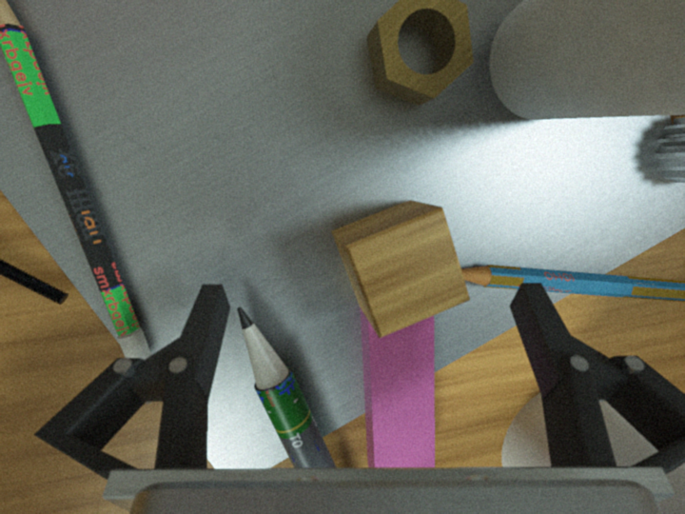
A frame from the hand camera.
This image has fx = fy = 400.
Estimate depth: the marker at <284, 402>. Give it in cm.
15.7 centimetres.

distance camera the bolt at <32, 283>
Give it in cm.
14.3 centimetres.

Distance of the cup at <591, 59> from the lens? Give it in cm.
10.5 centimetres.

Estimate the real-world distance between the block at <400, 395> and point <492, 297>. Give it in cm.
6.1 centimetres.

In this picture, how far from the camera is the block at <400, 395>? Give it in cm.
16.5 centimetres.

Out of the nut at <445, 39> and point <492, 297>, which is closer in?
The nut at <445, 39>.

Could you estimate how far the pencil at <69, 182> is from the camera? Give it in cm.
13.6 centimetres.

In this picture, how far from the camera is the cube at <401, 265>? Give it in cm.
13.2 centimetres.

